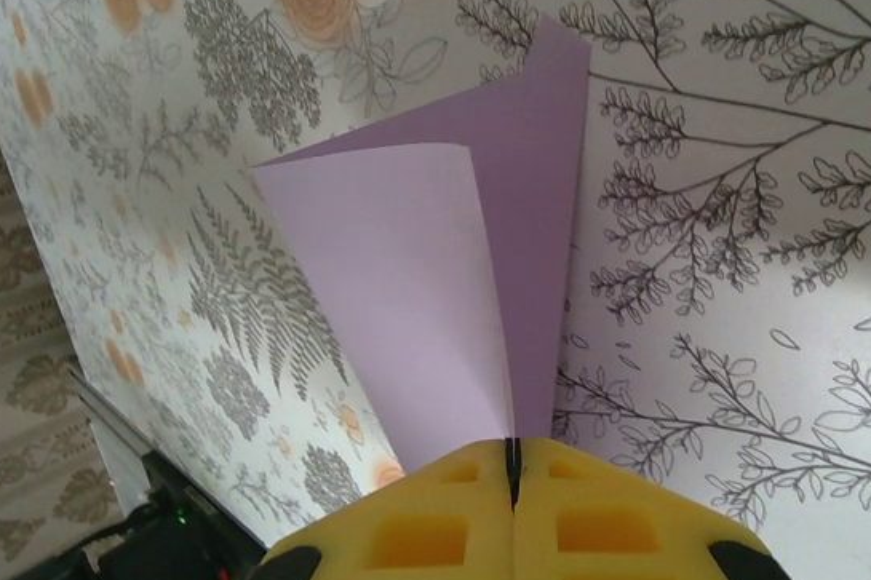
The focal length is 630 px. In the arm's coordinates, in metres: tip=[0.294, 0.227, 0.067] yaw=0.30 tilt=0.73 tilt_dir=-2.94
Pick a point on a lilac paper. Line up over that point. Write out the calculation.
Lilac paper: at (520, 125)
Going straight down, the gripper lands at: (686, 326)
Gap right in the picture ≈ -0.030 m
Gap up in the picture ≈ 0.043 m
Picture right, in the arm's axes = (cos(yaw), sin(yaw)) = (cos(0.30), sin(0.30)) = (0.955, 0.296)
Picture up, in the arm's axes = (-sin(yaw), cos(yaw)) = (-0.296, 0.955)
Move = gap right * picture right + gap up * picture up = -0.030 * (0.955, 0.296) + 0.043 * (-0.296, 0.955) = (-0.041, 0.032) m
Goal = tip + move = (0.294, 0.227) + (-0.041, 0.032) = (0.253, 0.259) m
Length of the move = sqrt((-0.041)^2 + 0.032^2) = 0.052 m
Lined up already (within 0.02 m)? 0.052 >= 0.02, so no
